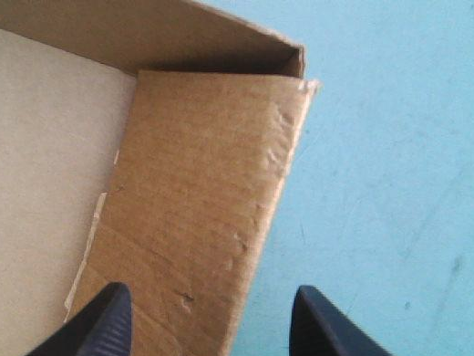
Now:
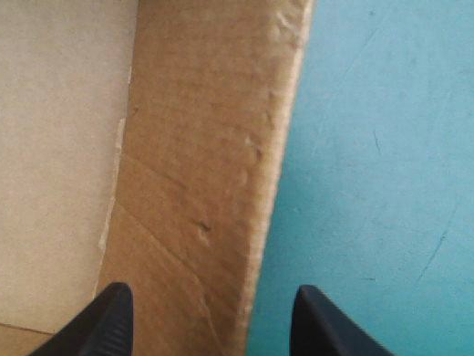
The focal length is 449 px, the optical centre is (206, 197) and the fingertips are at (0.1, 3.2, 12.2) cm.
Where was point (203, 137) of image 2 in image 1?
[194, 226]
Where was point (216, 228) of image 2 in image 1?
[199, 299]
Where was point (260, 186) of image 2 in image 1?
[243, 272]
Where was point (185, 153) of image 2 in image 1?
[173, 235]
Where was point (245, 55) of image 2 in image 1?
[238, 172]
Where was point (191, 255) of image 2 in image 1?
[172, 319]
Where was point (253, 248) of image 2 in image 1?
[233, 318]
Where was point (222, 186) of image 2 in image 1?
[209, 267]
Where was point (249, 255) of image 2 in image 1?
[229, 323]
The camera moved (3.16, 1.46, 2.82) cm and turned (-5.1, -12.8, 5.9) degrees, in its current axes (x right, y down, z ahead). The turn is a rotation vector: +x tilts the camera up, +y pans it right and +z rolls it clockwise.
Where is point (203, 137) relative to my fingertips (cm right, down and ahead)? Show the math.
Same point in image 1: (194, 226)
Lens distortion: small
Corrected for the turn = (194, 226) rotated by (5.1, 12.8, -5.9) degrees = (296, 182)
Shift in x = 296 - 203 = 93 px
Pixels from centre = 296 - 206 = 90 px
Depth = (focal length * move right - pixels from centre * move ahead) / shift = (449 * 3.16 - 90 * 2.82) / 93 = (1418.84 - 253.8) / 93 = 1165.04 / 93 = 12.5 cm
Right of the camera = (x - centre x) * depth / focal length = (203 - 206) * 12.5 / 449 = -0.1 cm
Down from the camera = (y - centre y) * depth / focal length = (137 - 197) * 12.5 / 449 = -1.7 cm
From the fingertips = (right, down, depth) - fingertips = (-0.1, -1.7, 12.5) - (0.1, 3.2, 12.2) = (-0.2, -4.9, 0.3) cm
Is that point where the fingertips would close? no
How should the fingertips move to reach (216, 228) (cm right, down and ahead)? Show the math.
Same point in image 1: (199, 299)
Lens distortion: small
Corrected for the turn = (199, 299) rotated by (5.1, 12.8, -5.9) degrees = (309, 255)
Shift in x = 309 - 216 = 93 px
Pixels from centre = 309 - 206 = 103 px
Depth = (focal length * move right - pixels from centre * move ahead) / shift = (449 * 3.16 - 103 * 2.82) / 93 = (1418.84 - 290.46) / 93 = 1128.38 / 93 = 12.1 cm
Right of the camera = (x - centre x) * depth / focal length = (216 - 206) * 12.1 / 449 = 0.3 cm
Down from the camera = (y - centre y) * depth / focal length = (228 - 197) * 12.1 / 449 = 0.8 cm
From the fingertips = (right, down, depth) - fingertips = (0.3, 0.8, 12.1) - (0.1, 3.2, 12.2) = (0.2, -2.4, -0.1) cm
Is that point where the fingertips would close? no
